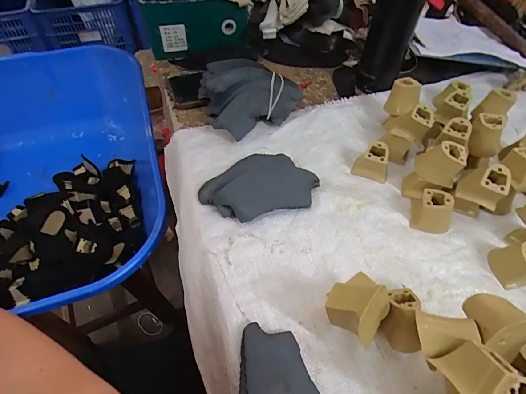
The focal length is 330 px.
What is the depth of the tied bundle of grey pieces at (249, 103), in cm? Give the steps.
Opposite edges: (198, 94), (301, 94)
Physical span: about 14.4 cm
Apparent span = 301 - 198 = 103 px
Depth = focal length * physical span / apparent span = 330 * 14.4 / 103 = 46.1 cm
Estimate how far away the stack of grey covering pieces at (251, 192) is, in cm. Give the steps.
Opposite edges: (199, 201), (315, 174)
Physical span: about 14.2 cm
Apparent span = sqrt((315 - 199)^2 + (201 - 174)^2) = 119 px
Depth = focal length * physical span / apparent span = 330 * 14.2 / 119 = 39.4 cm
